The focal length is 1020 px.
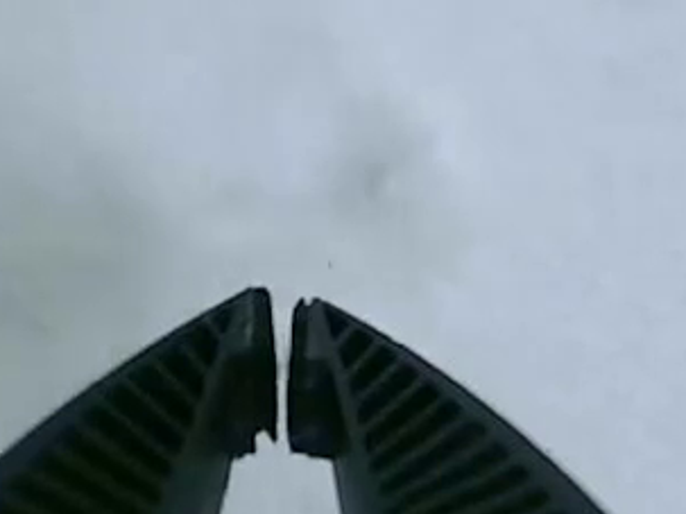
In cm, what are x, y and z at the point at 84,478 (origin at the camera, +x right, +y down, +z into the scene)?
(-2.4, 2.1, 9.9)

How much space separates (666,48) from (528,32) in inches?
0.95

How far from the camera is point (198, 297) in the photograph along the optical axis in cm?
17.1

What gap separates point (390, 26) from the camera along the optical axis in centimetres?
16.8

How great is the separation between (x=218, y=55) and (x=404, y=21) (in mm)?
31

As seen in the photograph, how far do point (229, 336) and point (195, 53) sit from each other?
6.2cm

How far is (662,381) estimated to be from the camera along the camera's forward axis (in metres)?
0.180

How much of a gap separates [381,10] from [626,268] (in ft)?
0.201

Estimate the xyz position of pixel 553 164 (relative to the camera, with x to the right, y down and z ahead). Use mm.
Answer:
(36, -16, 174)

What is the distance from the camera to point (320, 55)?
16.8cm

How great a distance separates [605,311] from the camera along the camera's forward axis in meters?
0.178

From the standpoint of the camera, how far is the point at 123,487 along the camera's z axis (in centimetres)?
9.9

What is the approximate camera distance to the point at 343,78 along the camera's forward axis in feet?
0.554

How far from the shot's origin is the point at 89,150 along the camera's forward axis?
16.6 centimetres

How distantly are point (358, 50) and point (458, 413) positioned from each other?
0.257 feet

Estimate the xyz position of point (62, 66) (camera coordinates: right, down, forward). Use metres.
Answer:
(-0.045, -0.031, 0.164)

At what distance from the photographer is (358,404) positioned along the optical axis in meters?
0.112
